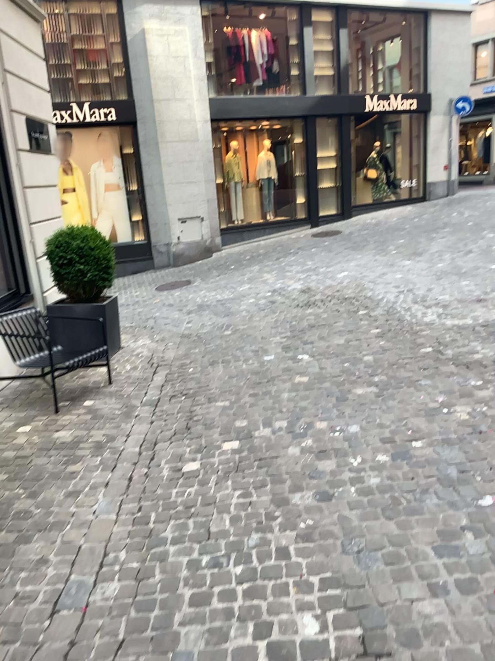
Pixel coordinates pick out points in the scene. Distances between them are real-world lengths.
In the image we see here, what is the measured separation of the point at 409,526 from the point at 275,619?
76 cm

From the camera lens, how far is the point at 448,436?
3.18 metres

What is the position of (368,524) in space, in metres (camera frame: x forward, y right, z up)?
(2.47, 0.55, -0.90)

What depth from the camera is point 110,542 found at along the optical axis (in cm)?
262

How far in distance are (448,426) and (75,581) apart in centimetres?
223

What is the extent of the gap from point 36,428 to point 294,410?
1.90 meters

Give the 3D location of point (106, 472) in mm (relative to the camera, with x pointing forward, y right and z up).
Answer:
(3318, -850, -900)

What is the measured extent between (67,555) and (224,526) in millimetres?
737

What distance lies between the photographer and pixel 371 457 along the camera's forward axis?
307cm

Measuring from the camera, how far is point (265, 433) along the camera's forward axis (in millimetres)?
3562

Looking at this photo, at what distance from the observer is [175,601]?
2152mm

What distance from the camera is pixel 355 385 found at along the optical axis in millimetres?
4215

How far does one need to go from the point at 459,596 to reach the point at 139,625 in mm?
1179

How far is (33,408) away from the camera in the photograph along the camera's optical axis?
176 inches

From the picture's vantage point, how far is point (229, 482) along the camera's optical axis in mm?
3006

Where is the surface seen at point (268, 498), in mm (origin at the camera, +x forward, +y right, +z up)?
(2801, 111, -892)

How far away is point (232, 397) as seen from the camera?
4.30 m

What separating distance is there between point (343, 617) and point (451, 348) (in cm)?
318
